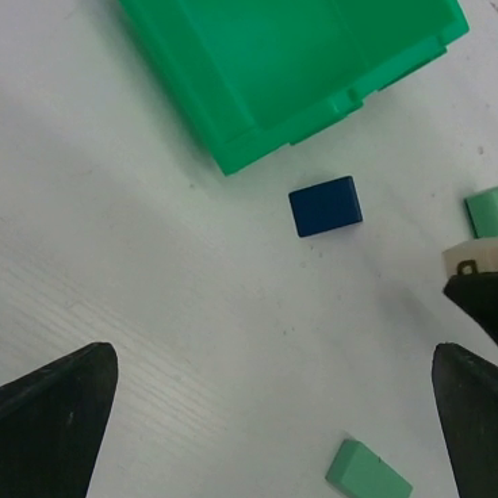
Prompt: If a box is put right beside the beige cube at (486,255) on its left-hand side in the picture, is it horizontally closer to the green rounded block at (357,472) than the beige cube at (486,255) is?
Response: yes

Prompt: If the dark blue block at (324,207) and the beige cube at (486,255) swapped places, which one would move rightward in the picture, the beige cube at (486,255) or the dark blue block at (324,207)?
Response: the dark blue block

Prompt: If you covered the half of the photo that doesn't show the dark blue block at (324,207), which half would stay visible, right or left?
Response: right

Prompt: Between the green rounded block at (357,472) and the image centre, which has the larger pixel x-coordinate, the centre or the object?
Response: the object

